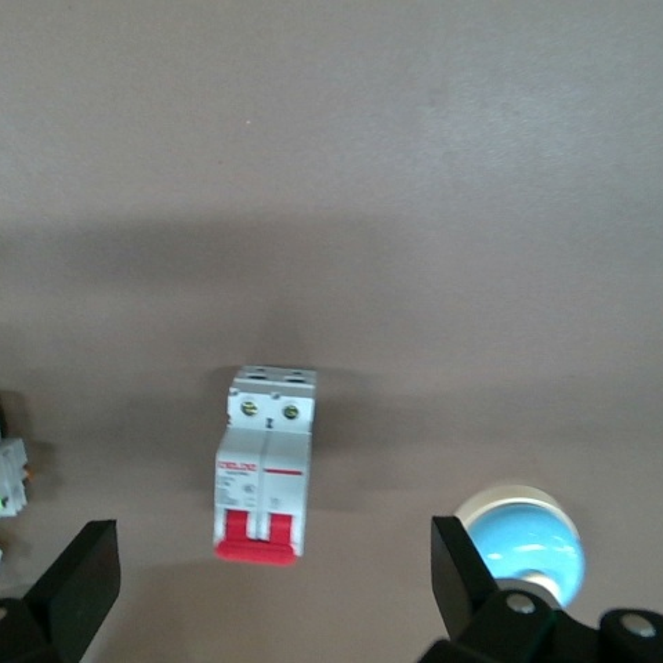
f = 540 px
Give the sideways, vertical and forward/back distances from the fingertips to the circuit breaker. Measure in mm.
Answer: 5 mm left, 3 mm up, 47 mm forward
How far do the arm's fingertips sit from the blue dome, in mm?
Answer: Roughly 151 mm
